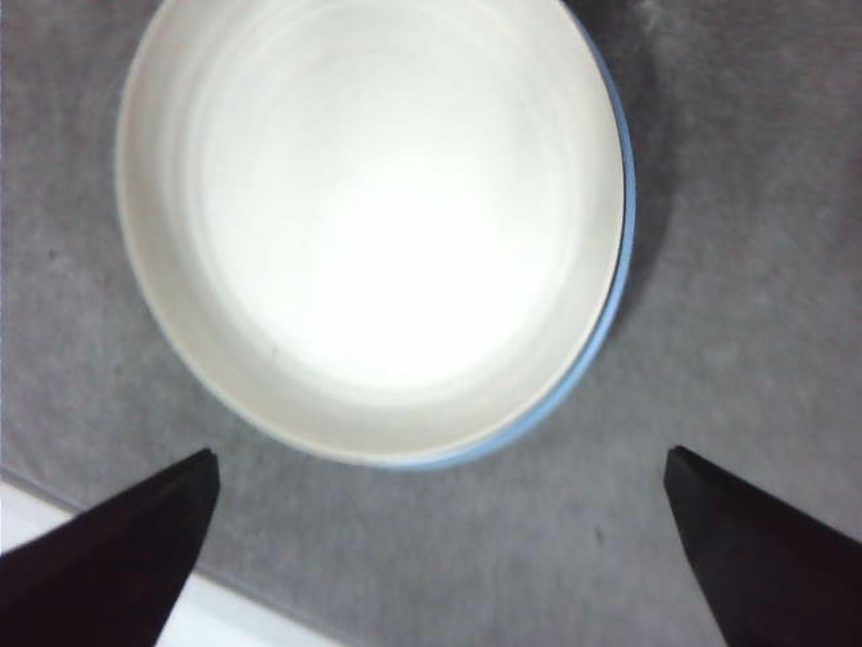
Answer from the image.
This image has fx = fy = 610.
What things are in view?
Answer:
A round dish, a grey surface, two dark gripper fingers
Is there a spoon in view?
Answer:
No, no spoon.
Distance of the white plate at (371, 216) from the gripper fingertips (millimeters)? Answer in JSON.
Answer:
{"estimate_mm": 157}
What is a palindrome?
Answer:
A palindrome is a word or phrase that reads the same forwards and backwards.
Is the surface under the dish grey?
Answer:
Yes, the dish rests on a grey surface.
